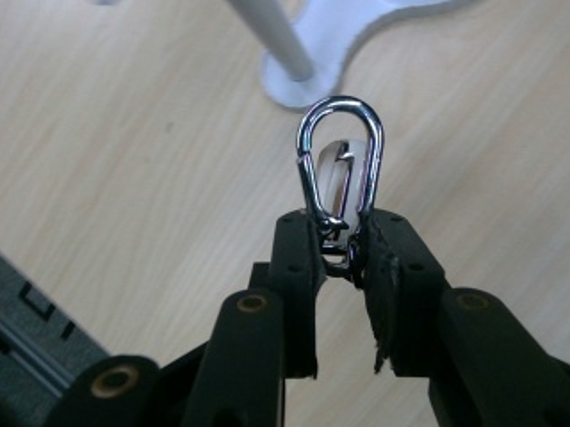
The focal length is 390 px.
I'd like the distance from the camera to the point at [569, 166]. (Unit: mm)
243 millimeters

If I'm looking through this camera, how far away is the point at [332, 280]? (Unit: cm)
28.7 centimeters

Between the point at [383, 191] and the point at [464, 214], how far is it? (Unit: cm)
5.7 centimeters

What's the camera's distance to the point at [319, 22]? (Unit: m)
0.269 meters

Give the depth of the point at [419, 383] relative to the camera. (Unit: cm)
27.3 centimeters

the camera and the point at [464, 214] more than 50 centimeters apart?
no

